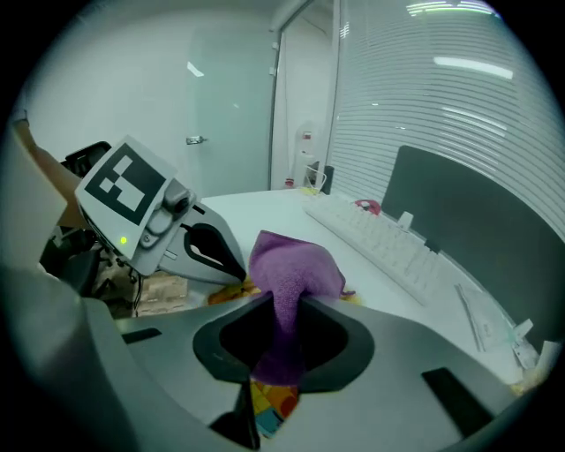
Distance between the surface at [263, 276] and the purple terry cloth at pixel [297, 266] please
Approximately 36 millimetres.
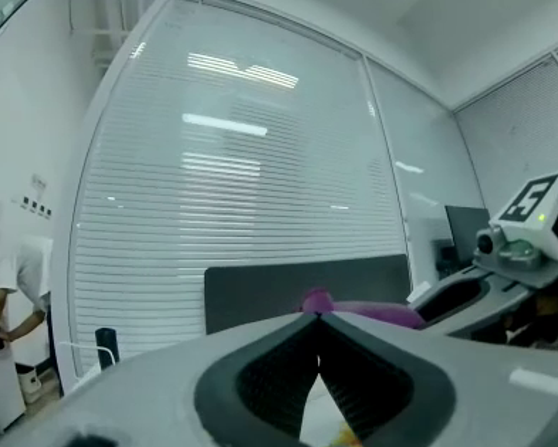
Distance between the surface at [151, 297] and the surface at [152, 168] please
Approximately 366 millimetres.
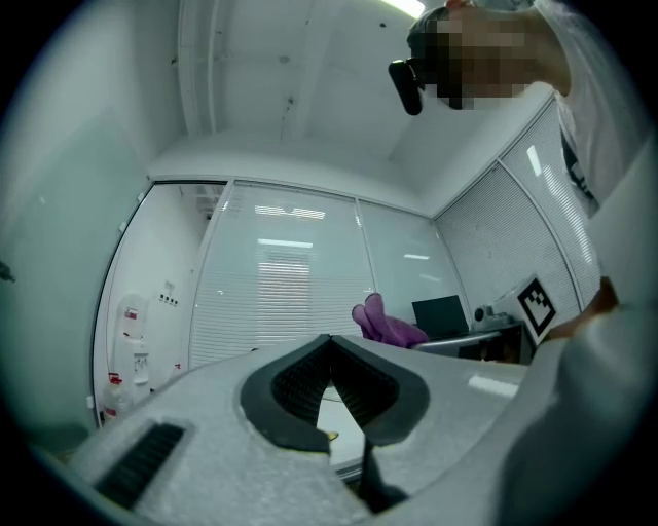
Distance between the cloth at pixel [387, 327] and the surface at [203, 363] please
Approximately 1031 millimetres.
